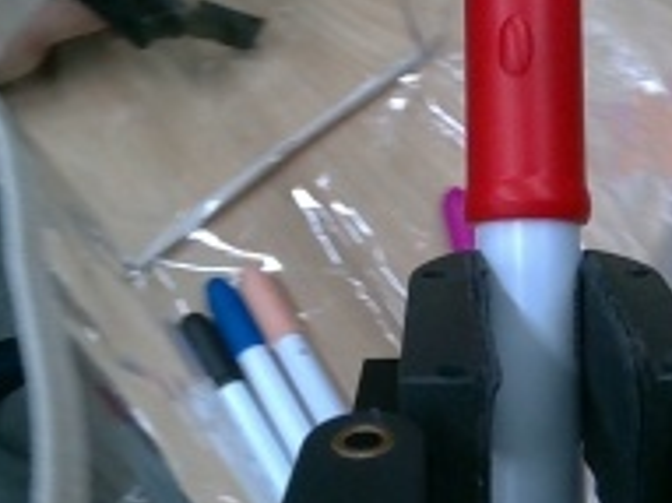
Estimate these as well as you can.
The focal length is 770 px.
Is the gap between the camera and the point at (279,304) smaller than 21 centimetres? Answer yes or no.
No
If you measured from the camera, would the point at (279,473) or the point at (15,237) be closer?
The point at (15,237)
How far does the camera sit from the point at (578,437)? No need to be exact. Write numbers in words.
Nine centimetres
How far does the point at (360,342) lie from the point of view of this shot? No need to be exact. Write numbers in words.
Thirty-seven centimetres
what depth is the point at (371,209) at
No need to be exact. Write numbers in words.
Forty centimetres
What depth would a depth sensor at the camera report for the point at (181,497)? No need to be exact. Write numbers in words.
Thirty-six centimetres
